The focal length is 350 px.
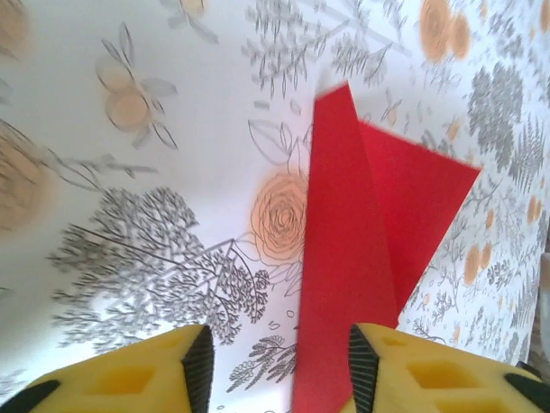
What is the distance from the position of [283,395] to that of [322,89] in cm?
14.7

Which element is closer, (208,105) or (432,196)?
(208,105)

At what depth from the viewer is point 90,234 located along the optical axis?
0.102 metres

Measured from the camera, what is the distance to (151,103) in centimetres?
11.0

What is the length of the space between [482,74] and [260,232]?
0.866 feet

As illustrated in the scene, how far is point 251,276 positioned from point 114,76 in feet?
0.290

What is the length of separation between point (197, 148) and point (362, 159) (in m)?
0.068

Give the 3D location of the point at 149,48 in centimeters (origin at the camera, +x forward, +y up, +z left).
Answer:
(10.7, 4.8, 3.8)

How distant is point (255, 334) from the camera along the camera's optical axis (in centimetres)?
15.2

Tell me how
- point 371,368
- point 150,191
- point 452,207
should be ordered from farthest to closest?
1. point 452,207
2. point 150,191
3. point 371,368

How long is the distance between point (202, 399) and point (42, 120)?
8.3 cm

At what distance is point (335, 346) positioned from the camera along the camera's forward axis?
16.2cm

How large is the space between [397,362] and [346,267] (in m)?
0.084

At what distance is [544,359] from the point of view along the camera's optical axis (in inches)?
23.56

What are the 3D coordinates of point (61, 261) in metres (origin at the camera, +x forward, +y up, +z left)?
(0.098, -0.015, 0.060)

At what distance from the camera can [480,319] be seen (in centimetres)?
37.4

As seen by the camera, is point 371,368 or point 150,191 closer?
point 371,368

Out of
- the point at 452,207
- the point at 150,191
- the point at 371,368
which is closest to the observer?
the point at 371,368

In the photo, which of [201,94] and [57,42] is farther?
[201,94]

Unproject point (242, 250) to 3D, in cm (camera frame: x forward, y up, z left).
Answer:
(14.2, -1.8, 1.3)

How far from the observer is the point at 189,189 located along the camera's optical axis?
4.82 inches

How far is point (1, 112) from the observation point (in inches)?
3.36

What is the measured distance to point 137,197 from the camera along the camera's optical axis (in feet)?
0.362
